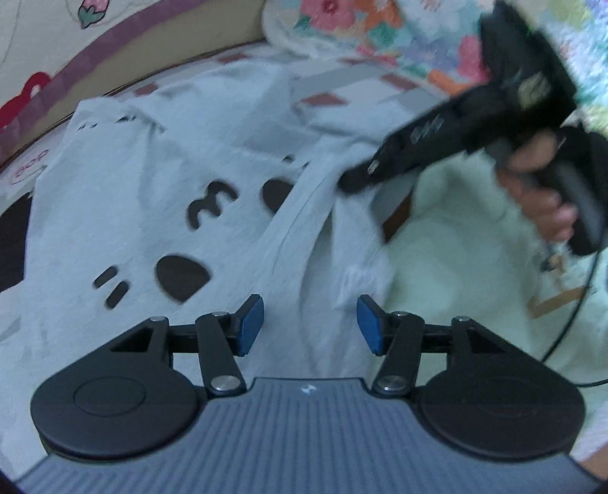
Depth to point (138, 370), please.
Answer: 2.3 inches
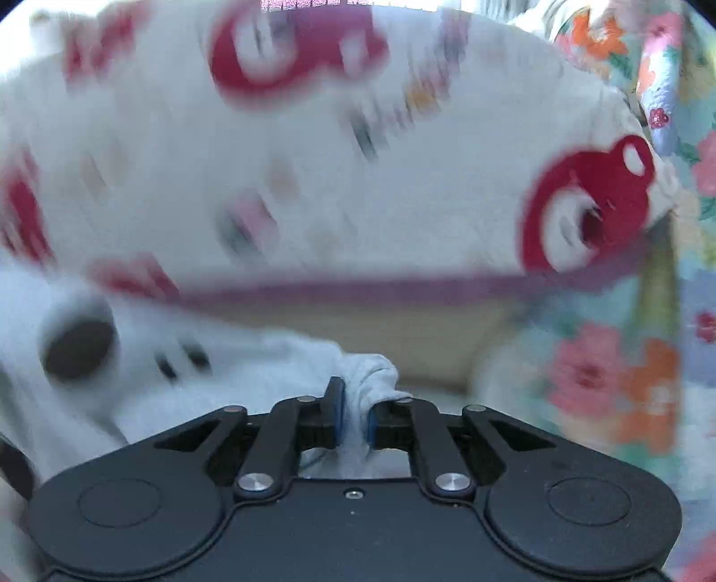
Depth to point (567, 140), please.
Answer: 12.3 inches
